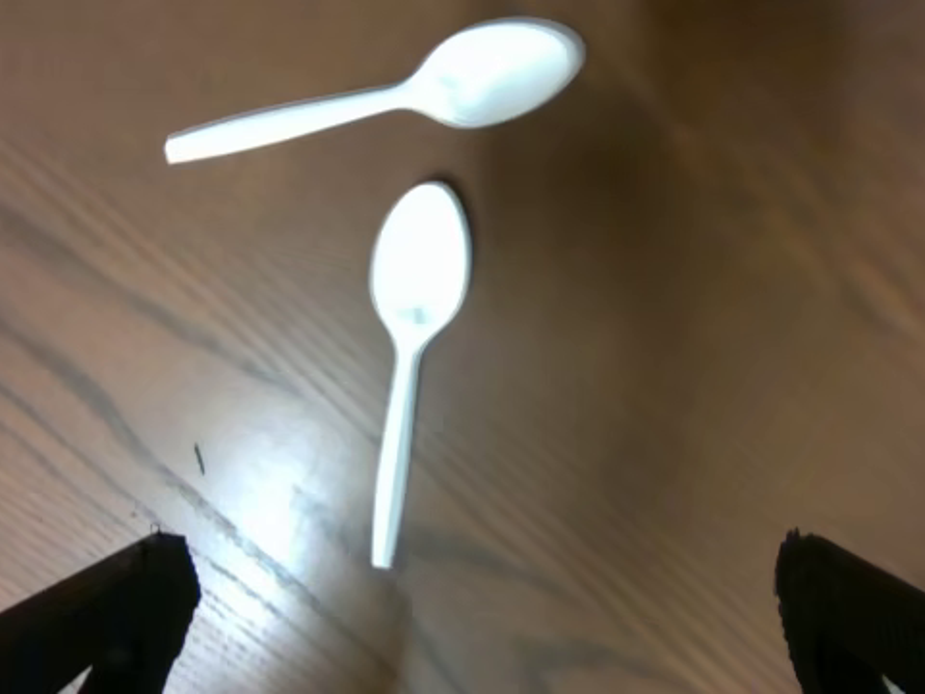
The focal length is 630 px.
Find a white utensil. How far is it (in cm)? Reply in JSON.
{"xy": [502, 66], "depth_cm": 24.6}
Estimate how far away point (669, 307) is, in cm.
27.4
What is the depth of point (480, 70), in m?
0.247
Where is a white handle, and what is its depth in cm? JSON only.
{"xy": [266, 126], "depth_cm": 25.5}
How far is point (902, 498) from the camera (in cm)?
29.2
